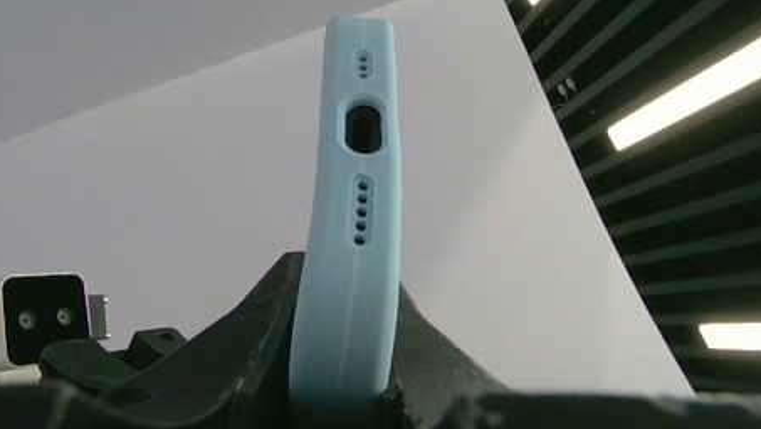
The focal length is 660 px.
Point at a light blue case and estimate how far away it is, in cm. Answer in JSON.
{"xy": [350, 283], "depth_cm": 9.2}
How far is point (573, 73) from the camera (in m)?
2.939
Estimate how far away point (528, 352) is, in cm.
90.2
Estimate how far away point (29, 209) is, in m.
0.828
